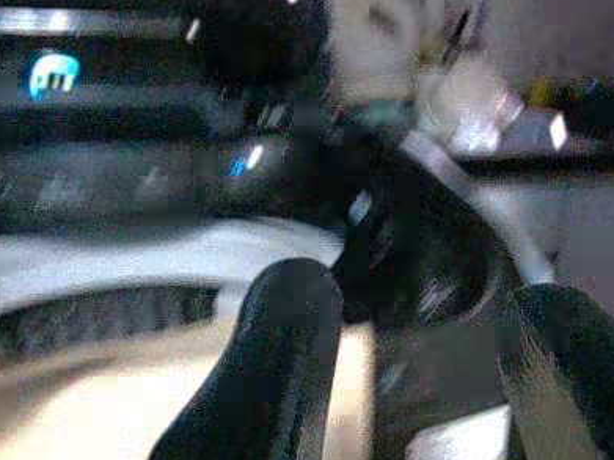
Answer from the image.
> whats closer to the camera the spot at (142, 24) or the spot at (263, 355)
The spot at (263, 355)
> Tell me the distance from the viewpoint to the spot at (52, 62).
0.627 m
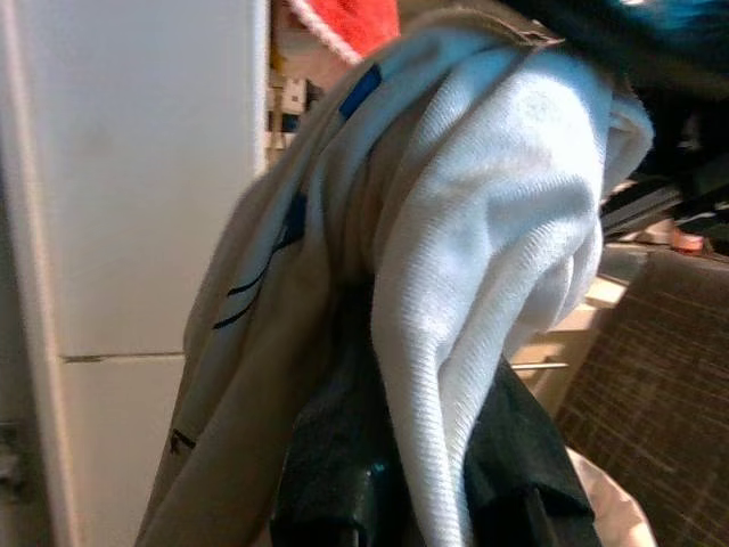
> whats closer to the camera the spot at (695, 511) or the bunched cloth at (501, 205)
The bunched cloth at (501, 205)
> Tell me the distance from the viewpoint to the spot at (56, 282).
0.300 m
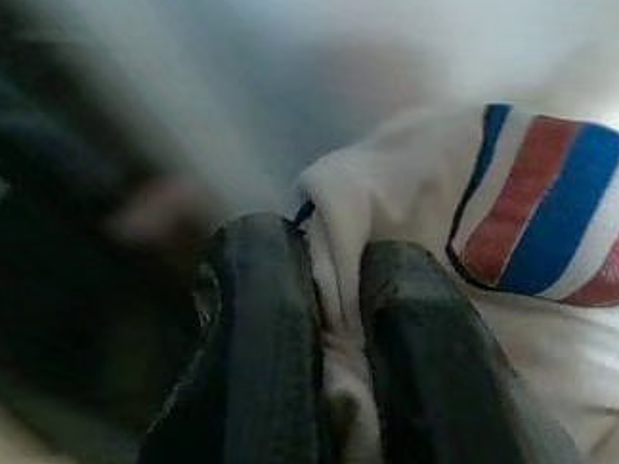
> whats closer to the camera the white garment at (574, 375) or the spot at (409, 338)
The spot at (409, 338)
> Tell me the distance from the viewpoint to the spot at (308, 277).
0.080 m
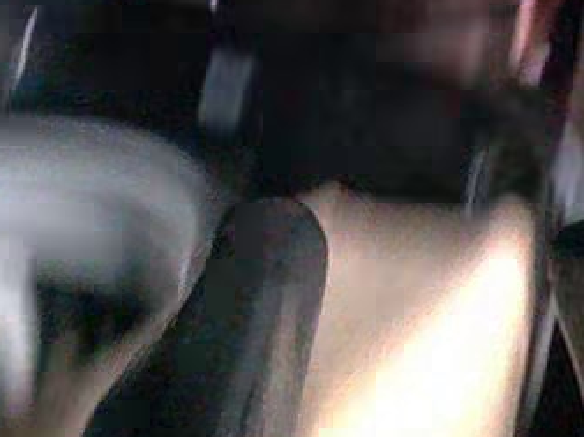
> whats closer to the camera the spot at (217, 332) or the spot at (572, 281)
The spot at (217, 332)
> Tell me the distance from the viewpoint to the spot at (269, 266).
0.079 m
